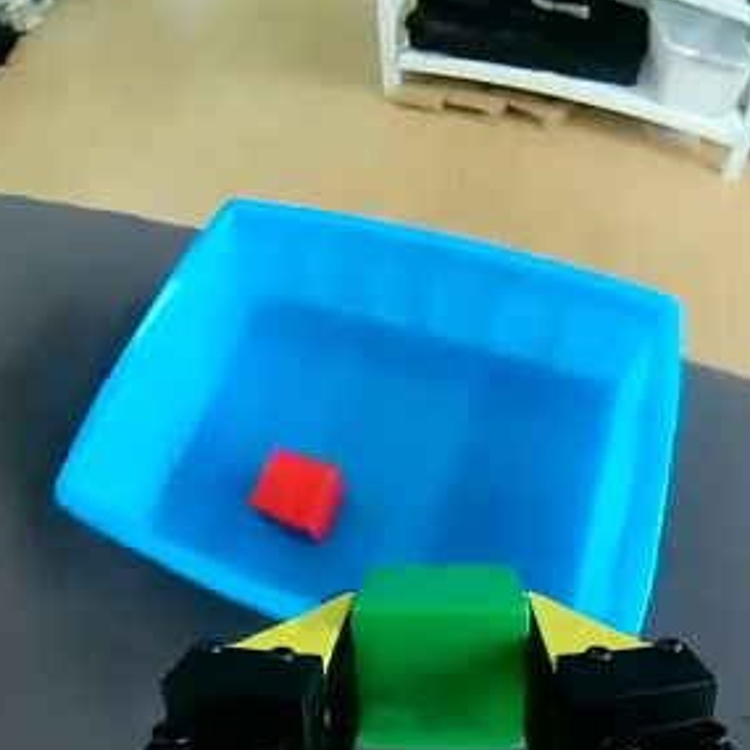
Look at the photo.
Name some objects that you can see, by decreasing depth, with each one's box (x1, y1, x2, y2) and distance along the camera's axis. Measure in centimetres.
- white metal shelf: [397, 47, 742, 145], 137.9 cm
- blue plastic bin: [55, 200, 682, 632], 28.4 cm
- red cube: [250, 447, 345, 542], 22.7 cm

